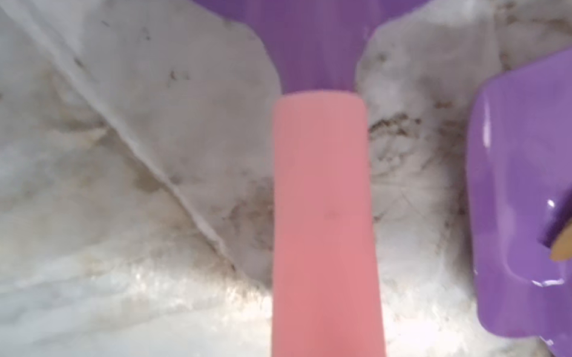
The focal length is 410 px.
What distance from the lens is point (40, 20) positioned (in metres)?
0.112

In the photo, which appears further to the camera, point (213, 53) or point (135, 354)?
point (135, 354)

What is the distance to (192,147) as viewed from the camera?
0.387ft

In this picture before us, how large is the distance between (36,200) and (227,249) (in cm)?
5.2

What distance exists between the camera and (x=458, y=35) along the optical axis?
0.365 ft

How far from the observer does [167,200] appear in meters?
0.121

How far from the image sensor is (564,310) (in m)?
0.124

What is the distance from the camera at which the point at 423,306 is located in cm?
13.0

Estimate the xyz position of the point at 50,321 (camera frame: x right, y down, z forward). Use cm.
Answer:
(-7.1, 4.2, 13.0)

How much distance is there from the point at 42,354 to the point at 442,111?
0.141 metres

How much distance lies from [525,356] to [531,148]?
0.080 m

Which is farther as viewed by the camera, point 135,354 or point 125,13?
point 135,354

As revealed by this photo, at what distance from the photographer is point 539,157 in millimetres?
106

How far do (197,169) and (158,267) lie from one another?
3.1 cm

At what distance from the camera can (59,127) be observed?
11.7 centimetres

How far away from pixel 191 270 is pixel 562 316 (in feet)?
0.407

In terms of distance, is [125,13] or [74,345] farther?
[74,345]

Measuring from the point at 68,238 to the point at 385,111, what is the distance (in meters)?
0.096

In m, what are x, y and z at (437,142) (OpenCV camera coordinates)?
(0.045, -0.009, 0.117)

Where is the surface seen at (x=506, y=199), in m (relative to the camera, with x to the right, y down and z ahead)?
(0.063, 0.006, 0.109)

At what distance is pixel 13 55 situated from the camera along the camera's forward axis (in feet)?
0.372
